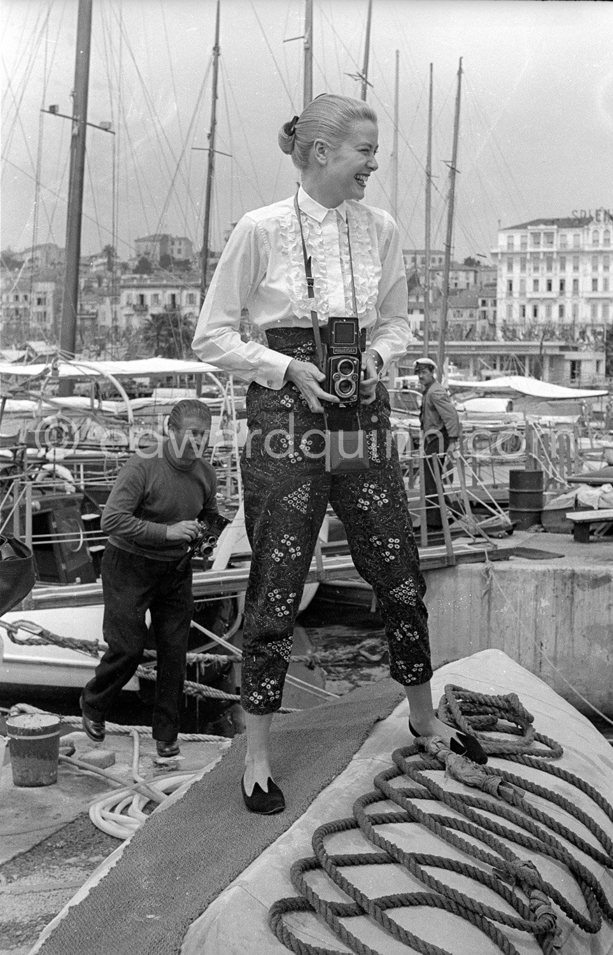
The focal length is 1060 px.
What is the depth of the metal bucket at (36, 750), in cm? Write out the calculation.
Edges: (33, 713), (33, 787)
Physical span ≈ 30.4 cm
Span in pixels = 787 - 713 = 74 px
Distance from the camera = focal length * physical span / span in pixels = 1060 * 30.4 / 74 = 435.5 cm
